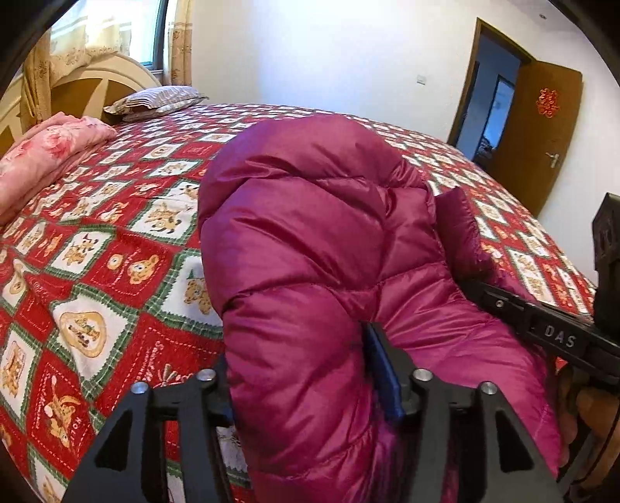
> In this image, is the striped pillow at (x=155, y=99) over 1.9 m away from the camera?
No.
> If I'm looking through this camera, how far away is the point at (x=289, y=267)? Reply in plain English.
It's roughly 0.10 m from the lens.
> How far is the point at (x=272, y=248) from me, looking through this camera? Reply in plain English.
About 0.10 m from the camera.
